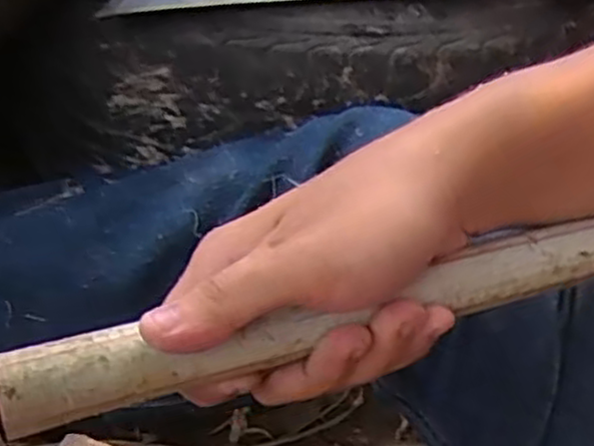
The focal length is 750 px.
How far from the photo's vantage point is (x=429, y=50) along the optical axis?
455 mm

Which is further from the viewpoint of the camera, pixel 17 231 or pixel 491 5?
pixel 491 5

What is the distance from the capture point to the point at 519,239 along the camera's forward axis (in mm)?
291

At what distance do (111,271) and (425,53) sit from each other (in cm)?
22.5

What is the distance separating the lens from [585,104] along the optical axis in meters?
0.278

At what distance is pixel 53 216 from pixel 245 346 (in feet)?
0.660

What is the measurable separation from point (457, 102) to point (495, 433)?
147mm

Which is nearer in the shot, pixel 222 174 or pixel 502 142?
pixel 502 142

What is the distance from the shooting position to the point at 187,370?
0.776 ft

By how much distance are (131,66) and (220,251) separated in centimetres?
23.4

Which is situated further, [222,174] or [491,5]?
[491,5]

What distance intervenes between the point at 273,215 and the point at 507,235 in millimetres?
99

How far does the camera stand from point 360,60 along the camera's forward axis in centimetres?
44.3

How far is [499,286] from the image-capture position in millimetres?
279

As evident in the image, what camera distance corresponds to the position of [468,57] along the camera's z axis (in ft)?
1.527

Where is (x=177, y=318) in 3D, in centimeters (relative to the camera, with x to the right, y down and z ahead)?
(-3.7, 2.9, 22.9)

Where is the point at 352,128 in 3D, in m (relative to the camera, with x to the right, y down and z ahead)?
(0.029, -0.050, 0.401)

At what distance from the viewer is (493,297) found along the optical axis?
0.919ft

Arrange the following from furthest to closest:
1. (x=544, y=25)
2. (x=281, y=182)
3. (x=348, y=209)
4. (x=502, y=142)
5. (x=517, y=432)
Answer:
1. (x=544, y=25)
2. (x=281, y=182)
3. (x=517, y=432)
4. (x=502, y=142)
5. (x=348, y=209)

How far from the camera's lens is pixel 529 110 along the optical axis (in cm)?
27.2

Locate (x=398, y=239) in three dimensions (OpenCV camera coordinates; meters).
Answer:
(0.032, 0.005, 0.239)

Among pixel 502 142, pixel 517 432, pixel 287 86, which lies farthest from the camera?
pixel 287 86

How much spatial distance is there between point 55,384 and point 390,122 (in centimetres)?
25.0
